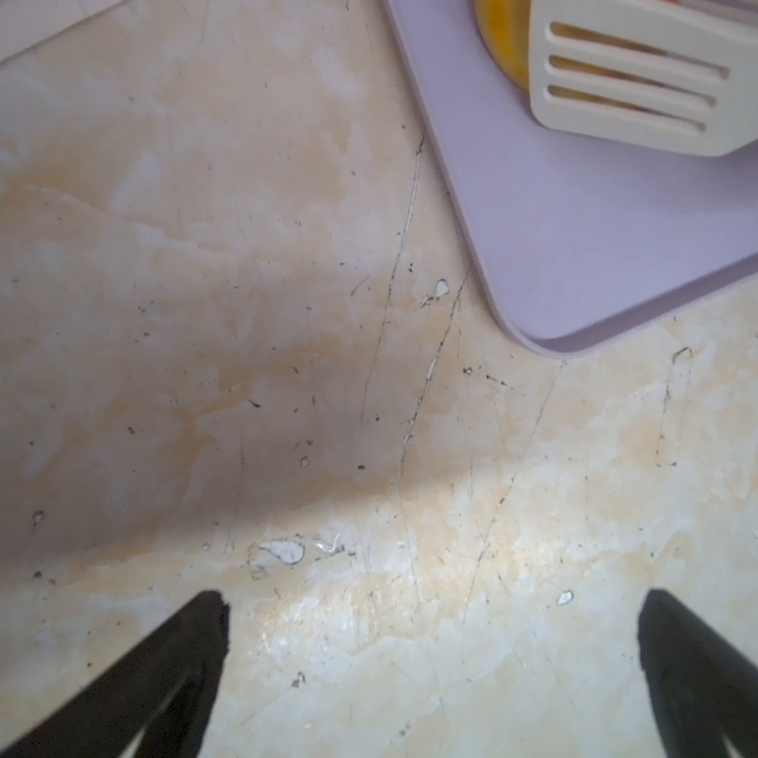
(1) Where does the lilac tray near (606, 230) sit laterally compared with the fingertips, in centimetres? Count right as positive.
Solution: 8.5
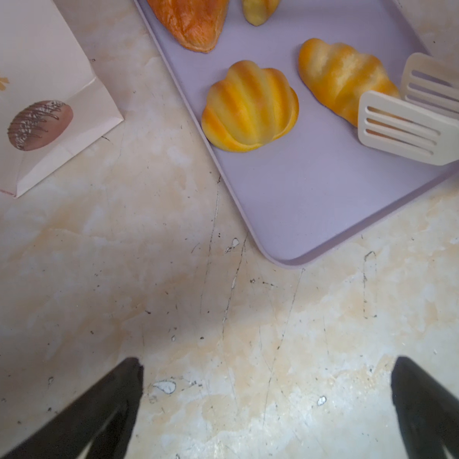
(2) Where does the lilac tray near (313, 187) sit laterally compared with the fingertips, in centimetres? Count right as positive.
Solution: 4.8
